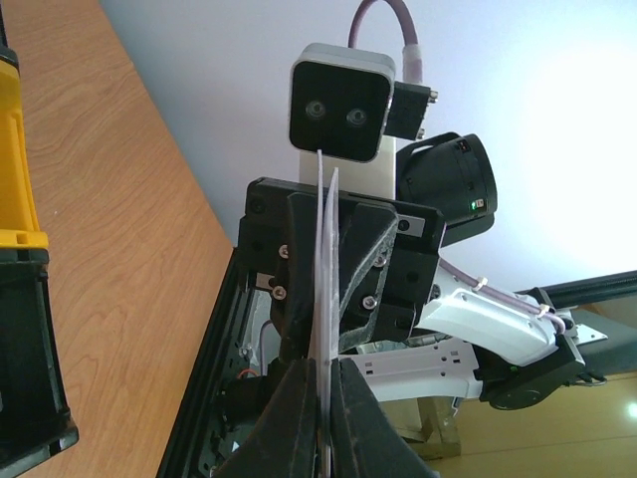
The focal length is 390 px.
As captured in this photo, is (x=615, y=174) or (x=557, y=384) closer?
(x=557, y=384)

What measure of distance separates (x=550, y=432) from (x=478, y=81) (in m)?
3.053

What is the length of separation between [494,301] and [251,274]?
263 mm

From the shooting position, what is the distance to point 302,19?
21.21 inches

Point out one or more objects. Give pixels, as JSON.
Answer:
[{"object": "holder", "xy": [324, 278]}]

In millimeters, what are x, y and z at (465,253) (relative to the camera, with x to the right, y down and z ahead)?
(277, 24, 718)

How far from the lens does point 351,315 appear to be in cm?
17.5

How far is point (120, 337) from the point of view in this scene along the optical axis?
1.282ft

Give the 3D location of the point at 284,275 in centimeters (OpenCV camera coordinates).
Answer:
(-1.5, 1.7, 18.6)

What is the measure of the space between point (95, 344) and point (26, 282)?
0.371 ft

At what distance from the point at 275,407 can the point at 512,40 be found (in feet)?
1.963

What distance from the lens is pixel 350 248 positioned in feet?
0.496

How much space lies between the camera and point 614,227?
682 millimetres

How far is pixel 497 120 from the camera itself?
57.7 cm

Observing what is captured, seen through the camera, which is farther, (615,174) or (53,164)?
(615,174)

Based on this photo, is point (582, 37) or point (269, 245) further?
point (582, 37)

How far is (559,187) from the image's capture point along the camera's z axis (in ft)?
2.096

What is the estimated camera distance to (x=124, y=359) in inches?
15.29
